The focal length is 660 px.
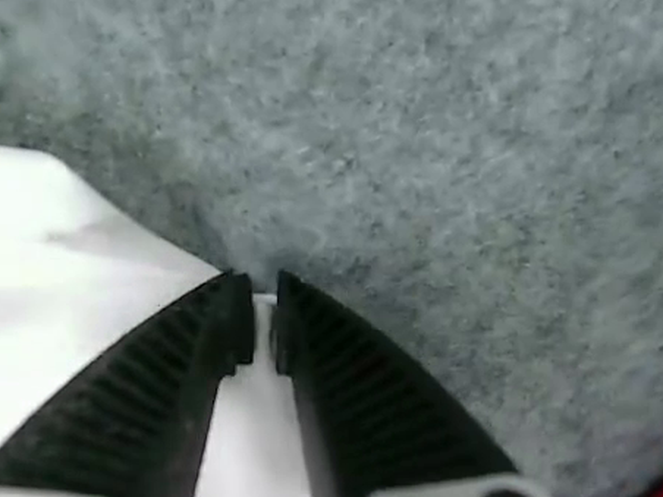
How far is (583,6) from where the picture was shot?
0.112m

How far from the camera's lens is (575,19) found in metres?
0.113

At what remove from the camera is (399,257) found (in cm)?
13.0

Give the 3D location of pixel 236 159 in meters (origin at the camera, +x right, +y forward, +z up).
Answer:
(-0.017, 0.119, 0.016)

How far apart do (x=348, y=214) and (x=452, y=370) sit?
42 mm

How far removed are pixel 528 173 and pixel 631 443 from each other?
0.227 ft

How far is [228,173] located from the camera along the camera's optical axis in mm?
120

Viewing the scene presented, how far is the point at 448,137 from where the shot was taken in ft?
0.393

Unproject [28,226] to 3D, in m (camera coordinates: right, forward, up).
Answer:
(-0.055, 0.118, 0.004)

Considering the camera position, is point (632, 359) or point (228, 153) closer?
point (228, 153)

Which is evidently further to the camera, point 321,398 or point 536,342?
point 536,342

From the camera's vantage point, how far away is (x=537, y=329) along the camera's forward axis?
0.139 meters

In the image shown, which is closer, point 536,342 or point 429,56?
point 429,56

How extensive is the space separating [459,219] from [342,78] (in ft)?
0.115

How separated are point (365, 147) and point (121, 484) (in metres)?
0.068

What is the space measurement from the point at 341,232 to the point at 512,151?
0.034m

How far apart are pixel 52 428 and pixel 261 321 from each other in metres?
0.049

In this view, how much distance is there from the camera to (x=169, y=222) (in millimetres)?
124

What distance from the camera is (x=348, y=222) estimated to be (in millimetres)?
126

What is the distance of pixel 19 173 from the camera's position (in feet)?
0.374

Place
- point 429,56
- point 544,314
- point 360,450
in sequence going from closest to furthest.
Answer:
point 360,450 → point 429,56 → point 544,314

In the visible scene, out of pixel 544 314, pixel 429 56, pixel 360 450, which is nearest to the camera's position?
pixel 360 450

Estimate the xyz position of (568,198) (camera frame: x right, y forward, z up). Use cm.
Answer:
(4.4, 12.6, 0.9)
